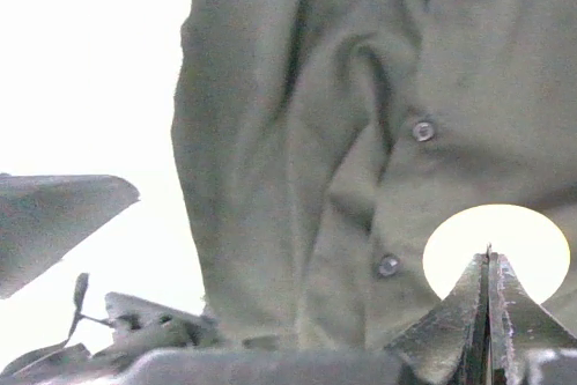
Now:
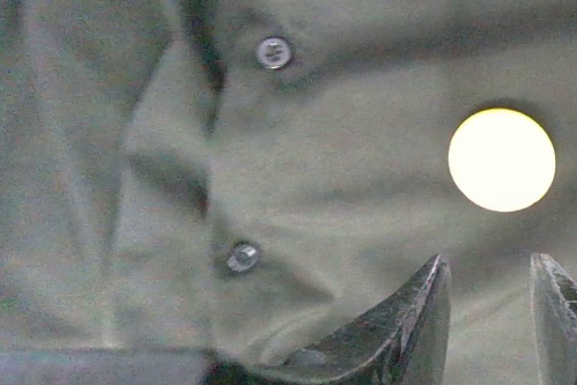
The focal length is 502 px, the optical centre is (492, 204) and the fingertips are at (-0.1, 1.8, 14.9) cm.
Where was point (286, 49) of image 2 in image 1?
[431, 128]
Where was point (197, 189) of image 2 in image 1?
[366, 218]
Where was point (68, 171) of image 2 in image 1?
[291, 206]
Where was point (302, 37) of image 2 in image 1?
[442, 122]
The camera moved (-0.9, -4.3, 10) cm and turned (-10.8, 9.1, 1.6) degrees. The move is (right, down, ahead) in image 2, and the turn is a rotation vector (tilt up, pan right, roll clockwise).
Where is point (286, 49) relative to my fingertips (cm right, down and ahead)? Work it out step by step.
In image 1: (431, 128)
Lens distortion: small
Corrected for the turn = (431, 128) rotated by (10.8, -9.1, -1.6) degrees = (339, 26)
Shift in x = 339 - 286 = 53 px
Pixels from centre = 339 - 492 = -153 px
Depth = (focal length * move right - pixels from centre * move ahead) / shift = (502 * (-0.9) - (-153) * 10) / 53 = (-451.8 - (-1530)) / 53 = 1078.2 / 53 = 20.3 cm
Right of the camera: about -8.5 cm
Down from the camera: about -6.4 cm
Offset = (right, down, depth) - fingertips = (-8.5, -6.4, 20.3) - (-0.1, 1.8, 14.9) = (-8.4, -8.2, 5.4) cm
Between the fingers? no
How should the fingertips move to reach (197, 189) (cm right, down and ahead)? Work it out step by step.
In image 1: (366, 218)
Lens distortion: small
Corrected for the turn = (366, 218) rotated by (10.8, -9.1, -1.6) degrees = (274, 126)
Shift in x = 274 - 197 = 77 px
Pixels from centre = 274 - 492 = -218 px
Depth = (focal length * move right - pixels from centre * move ahead) / shift = (502 * (-0.9) - (-218) * 10) / 77 = (-451.8 - (-2180)) / 77 = 1728.2 / 77 = 22.4 cm
Right of the camera: about -13.3 cm
Down from the camera: about -0.7 cm
Offset = (right, down, depth) - fingertips = (-13.3, -0.7, 22.4) - (-0.1, 1.8, 14.9) = (-13.2, -2.5, 7.5) cm
Between the fingers? no
